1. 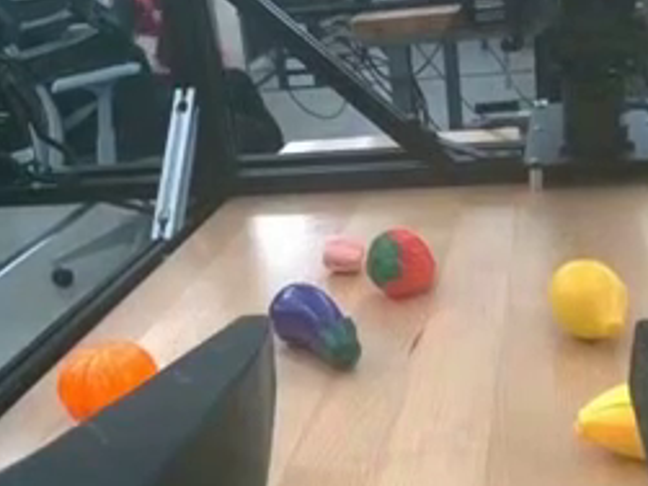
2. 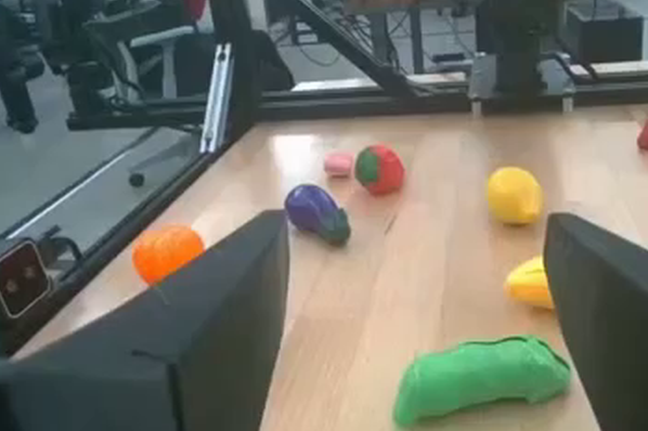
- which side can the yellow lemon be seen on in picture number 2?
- right
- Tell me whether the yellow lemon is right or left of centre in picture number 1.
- right
